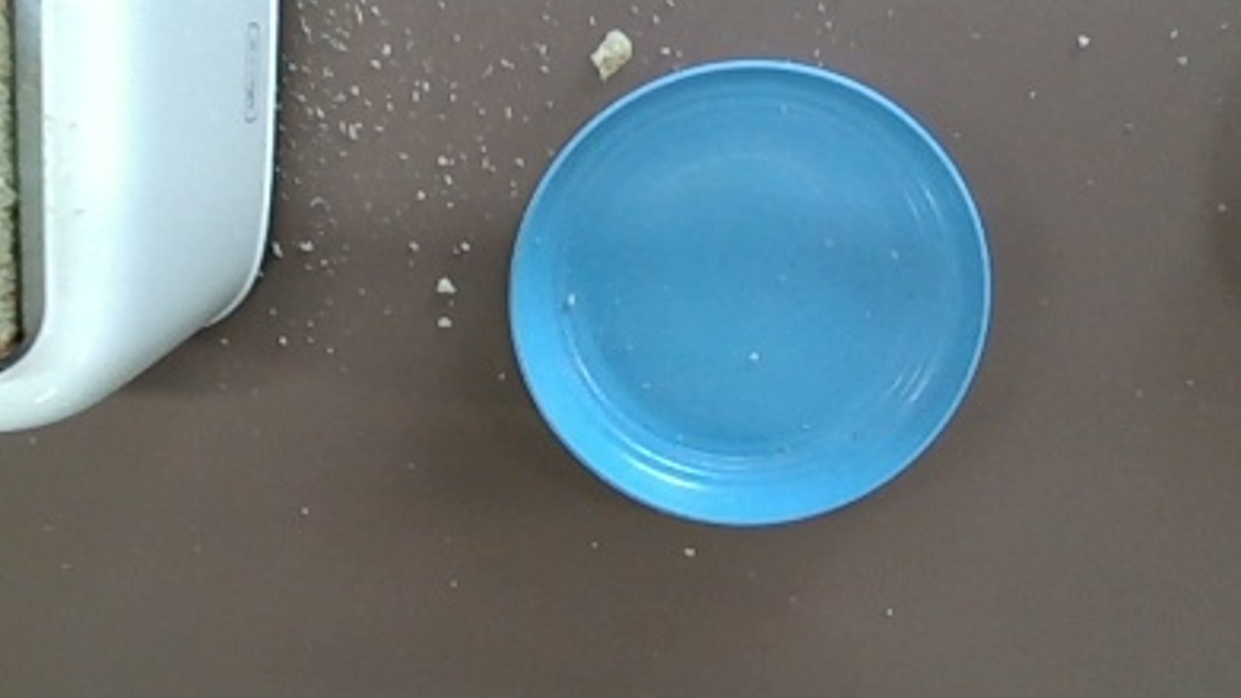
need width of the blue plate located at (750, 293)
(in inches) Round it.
approximately 8 inches
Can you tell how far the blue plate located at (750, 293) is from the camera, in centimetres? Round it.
approximately 53 centimetres
